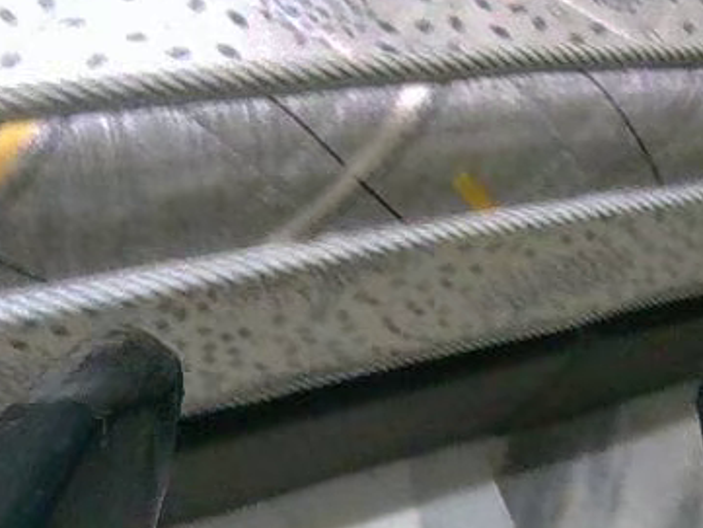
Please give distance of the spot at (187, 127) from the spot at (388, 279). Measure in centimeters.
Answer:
12.2 centimeters
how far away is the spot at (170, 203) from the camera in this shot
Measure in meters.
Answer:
0.286 meters
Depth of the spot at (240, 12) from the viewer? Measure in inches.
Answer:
12.3 inches
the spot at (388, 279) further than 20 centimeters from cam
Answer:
Yes
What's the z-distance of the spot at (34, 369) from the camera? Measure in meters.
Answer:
0.311 meters
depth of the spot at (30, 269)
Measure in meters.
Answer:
0.277 meters
